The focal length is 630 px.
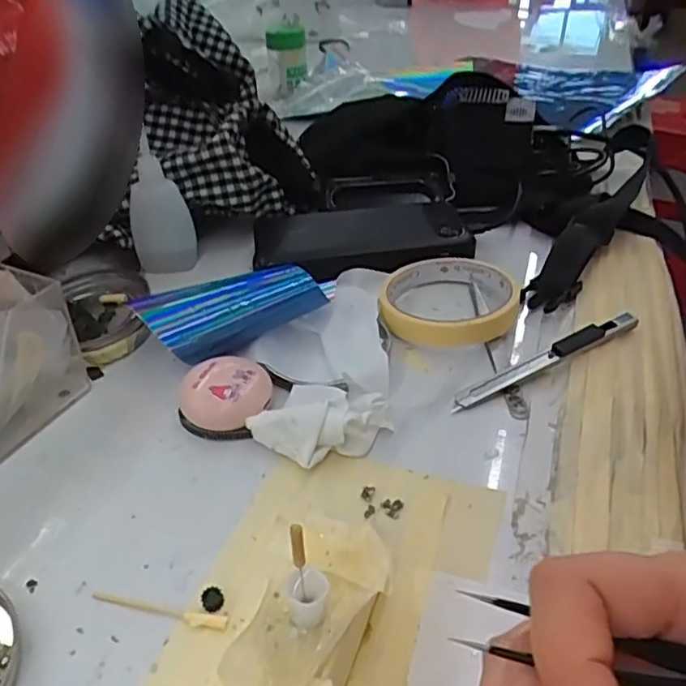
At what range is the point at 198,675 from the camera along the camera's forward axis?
0.772 feet

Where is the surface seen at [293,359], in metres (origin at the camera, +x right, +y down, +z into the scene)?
(-0.030, 0.010, 0.383)

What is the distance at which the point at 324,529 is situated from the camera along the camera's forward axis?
246 millimetres

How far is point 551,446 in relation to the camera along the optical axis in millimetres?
321

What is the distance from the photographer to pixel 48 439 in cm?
33.7

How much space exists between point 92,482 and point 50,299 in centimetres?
9.7

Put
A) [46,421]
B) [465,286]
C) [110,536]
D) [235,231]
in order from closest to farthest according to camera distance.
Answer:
[110,536] → [46,421] → [465,286] → [235,231]

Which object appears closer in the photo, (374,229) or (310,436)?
(310,436)

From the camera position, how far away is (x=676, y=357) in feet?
1.26

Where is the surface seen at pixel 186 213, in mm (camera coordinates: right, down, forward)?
(-113, -93, 456)

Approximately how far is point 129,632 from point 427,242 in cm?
30.4

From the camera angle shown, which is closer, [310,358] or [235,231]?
[310,358]

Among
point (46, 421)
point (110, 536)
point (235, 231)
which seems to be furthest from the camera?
point (235, 231)

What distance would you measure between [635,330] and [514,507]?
0.16m

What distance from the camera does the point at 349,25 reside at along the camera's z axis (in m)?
1.56

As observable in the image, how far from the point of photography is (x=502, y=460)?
0.32 meters

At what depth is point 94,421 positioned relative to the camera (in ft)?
1.14

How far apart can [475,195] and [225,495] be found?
0.35 m

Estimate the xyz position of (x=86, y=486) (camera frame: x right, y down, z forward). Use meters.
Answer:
(-0.126, 0.070, 0.308)

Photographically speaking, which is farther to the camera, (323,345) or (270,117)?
(270,117)

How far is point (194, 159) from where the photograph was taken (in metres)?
0.45

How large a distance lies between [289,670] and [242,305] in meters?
0.20

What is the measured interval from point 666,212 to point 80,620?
205.0 centimetres
